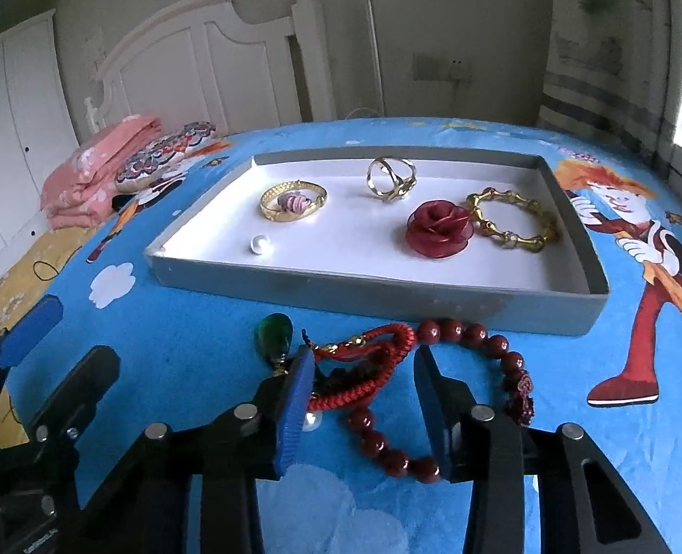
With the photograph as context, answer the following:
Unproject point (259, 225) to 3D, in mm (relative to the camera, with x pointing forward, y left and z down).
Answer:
(250, 69, -43)

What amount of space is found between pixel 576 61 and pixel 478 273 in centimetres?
61.9

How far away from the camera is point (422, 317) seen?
14.9cm

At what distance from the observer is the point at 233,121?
102.2cm

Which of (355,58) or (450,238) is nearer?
(450,238)

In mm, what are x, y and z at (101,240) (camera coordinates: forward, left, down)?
(330, 339, -51)

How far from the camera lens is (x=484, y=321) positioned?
0.137 meters

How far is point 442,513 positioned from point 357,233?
18.1 centimetres

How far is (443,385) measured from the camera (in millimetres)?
90

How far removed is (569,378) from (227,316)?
0.195 metres

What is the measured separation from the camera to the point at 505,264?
0.169 m

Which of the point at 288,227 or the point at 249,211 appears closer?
the point at 288,227

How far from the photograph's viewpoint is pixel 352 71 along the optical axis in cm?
80.1

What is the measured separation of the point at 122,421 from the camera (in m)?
0.133

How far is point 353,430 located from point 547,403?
3.48 inches

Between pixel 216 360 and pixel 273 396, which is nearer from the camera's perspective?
pixel 273 396

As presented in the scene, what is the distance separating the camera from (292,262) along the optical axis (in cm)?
20.6

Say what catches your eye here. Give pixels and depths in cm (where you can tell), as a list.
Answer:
- red braided cord [366,369]
- gold bamboo bracelet [515,225]
- gold ring [391,180]
- pearl [259,245]: 21.2 cm
- grey tray [361,295]: 14.9 cm
- gold bangle [294,200]
